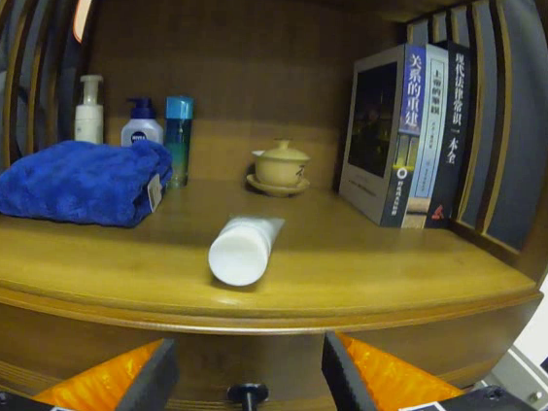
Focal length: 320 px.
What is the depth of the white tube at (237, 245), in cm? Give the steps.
Actual size ≈ 3.6 cm
Endpoints: (215, 237), (268, 257)
Apparent size = √((268 - 215)² + (257 - 237)²) = 57 px
Distance from the camera = focal length · actual size / apparent size = 320 · 3.6 / 57 = 20.2 cm
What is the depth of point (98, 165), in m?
0.309
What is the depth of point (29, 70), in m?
0.281
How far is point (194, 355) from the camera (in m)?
0.175
